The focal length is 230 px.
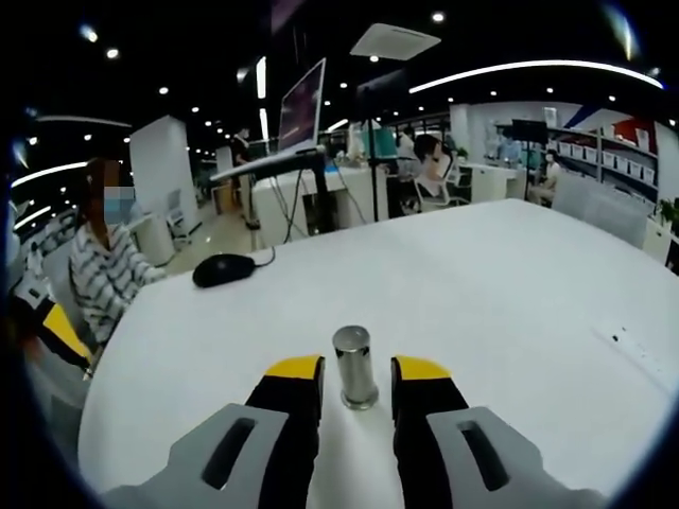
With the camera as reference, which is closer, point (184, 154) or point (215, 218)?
point (184, 154)

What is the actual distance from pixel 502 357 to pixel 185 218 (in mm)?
4490

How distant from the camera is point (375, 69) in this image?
2.940 metres

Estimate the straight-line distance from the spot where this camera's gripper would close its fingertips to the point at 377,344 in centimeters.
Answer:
6.0

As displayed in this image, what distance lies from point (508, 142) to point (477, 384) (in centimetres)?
472.6

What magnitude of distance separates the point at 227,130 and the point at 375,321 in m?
5.998

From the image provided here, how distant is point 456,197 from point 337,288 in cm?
343.3

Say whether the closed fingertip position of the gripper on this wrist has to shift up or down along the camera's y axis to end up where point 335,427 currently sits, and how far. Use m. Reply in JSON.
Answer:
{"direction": "down", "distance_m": 0.046}

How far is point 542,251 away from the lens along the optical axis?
290 mm

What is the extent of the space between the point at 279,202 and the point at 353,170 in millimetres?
741

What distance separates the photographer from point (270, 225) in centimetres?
182.6

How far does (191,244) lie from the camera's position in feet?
10.137

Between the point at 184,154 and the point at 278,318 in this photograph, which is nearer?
the point at 278,318

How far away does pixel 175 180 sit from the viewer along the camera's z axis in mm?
2946

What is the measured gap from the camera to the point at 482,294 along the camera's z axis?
22.3 cm

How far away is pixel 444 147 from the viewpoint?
1709 millimetres

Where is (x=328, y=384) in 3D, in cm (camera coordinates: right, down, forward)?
(-1.7, 9.3, 14.8)

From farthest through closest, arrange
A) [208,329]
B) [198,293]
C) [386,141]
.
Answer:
[386,141] > [198,293] > [208,329]

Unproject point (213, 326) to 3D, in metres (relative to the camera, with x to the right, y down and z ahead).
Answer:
(-0.155, 0.075, 0.213)

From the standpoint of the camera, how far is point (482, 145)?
4215 millimetres

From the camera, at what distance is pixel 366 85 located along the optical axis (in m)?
1.435

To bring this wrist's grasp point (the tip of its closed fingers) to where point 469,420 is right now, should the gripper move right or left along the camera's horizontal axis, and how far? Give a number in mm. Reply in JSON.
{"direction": "right", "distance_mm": 35}

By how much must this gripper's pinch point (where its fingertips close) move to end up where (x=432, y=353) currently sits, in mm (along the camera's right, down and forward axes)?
(62, 15, 38)

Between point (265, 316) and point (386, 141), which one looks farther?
point (386, 141)

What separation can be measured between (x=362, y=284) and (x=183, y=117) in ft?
17.363

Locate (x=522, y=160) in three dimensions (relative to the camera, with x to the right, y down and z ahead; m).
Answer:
(2.729, -1.570, 2.546)

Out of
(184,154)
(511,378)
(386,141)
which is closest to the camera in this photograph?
(511,378)
